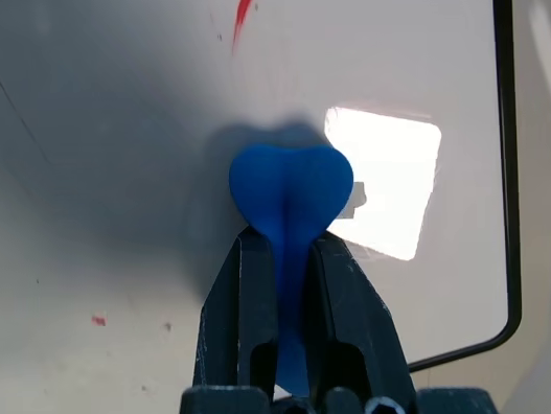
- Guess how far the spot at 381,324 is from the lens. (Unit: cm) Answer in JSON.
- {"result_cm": 8.8}
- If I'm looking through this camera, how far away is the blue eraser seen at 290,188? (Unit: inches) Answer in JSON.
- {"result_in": 4.5}
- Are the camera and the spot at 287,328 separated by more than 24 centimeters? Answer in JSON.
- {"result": false}
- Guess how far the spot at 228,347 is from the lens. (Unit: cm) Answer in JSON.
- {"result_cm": 8.0}
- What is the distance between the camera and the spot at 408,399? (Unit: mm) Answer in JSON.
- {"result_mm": 74}
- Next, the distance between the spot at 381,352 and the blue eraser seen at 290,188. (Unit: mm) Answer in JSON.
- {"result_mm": 50}
